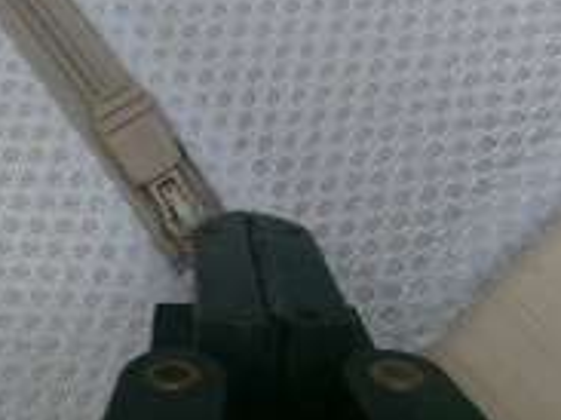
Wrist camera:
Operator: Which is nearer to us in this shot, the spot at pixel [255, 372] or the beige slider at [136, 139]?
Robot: The spot at pixel [255, 372] is the nearer one.
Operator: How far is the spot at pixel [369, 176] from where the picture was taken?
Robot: About 10.8 centimeters from the camera.
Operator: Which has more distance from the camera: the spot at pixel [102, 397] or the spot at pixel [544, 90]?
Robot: The spot at pixel [544, 90] is further away.
